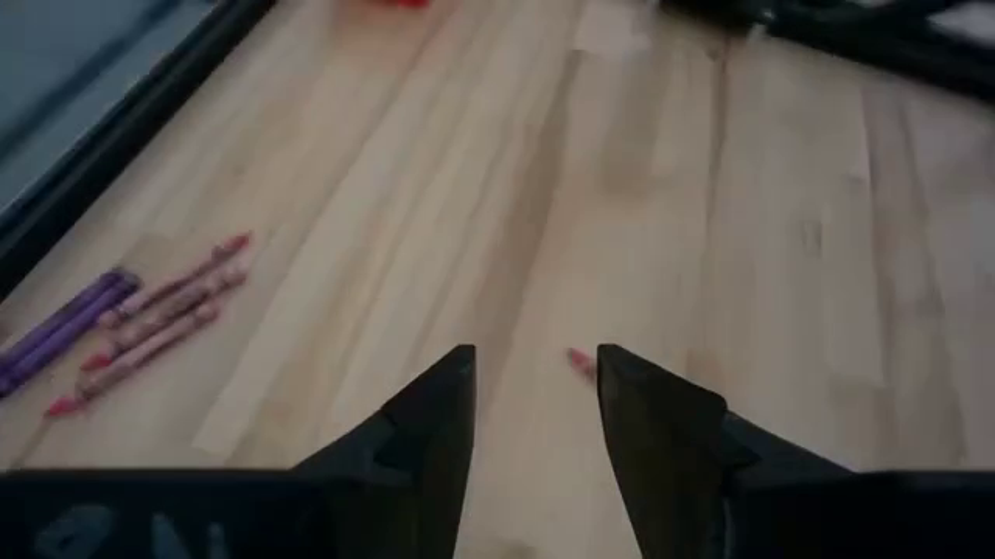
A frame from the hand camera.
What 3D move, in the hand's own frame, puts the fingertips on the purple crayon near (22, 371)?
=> The three-part move needed to put the fingertips on the purple crayon near (22, 371) is 0.257 m left, 0.075 m down and 0.128 m forward.
